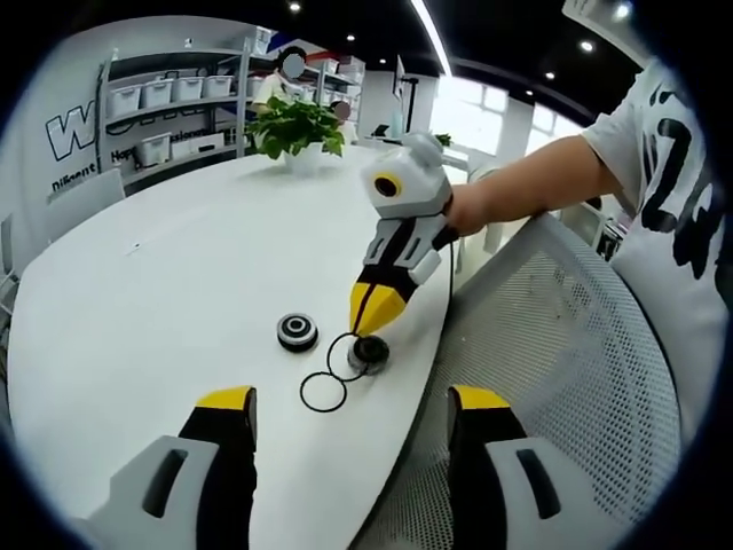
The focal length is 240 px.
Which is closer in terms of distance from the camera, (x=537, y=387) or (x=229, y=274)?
(x=537, y=387)

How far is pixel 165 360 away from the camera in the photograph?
0.19 metres

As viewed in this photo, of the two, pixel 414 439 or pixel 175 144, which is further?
pixel 175 144

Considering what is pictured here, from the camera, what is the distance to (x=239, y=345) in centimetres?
23.4

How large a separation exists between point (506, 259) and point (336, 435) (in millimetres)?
292

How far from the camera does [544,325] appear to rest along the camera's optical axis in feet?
0.57

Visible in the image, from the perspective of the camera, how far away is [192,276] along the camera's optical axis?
31.1 centimetres

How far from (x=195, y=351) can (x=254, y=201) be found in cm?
47.1

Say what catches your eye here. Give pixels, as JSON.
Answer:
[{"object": "loose black rubber ring", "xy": [322, 390]}]

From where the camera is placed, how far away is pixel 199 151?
1.75m

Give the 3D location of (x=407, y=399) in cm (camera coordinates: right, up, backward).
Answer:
(4.3, -11.5, -21.2)

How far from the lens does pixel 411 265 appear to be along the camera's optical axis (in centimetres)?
19.9

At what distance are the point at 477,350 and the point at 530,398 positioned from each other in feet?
0.34

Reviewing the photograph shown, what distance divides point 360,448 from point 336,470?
2.9 centimetres

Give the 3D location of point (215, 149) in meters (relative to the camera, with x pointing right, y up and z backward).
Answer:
(-1.423, 1.267, -1.787)

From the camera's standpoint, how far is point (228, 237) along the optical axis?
0.41 m

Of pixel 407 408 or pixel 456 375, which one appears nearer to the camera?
pixel 407 408

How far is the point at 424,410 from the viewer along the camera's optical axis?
0.710ft
